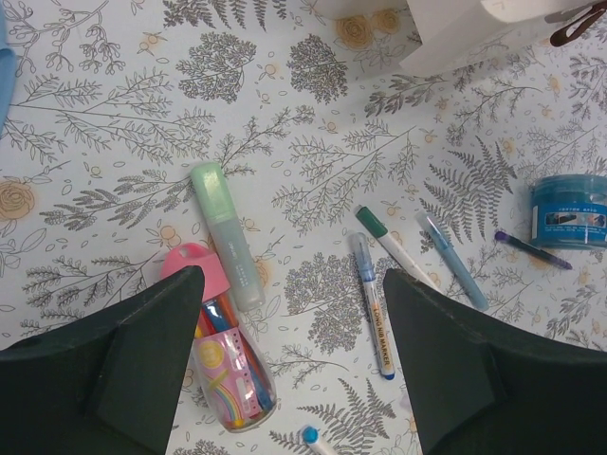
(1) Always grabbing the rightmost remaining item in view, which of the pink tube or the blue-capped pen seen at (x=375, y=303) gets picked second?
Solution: the pink tube
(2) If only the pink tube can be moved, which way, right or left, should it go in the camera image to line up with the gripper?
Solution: right
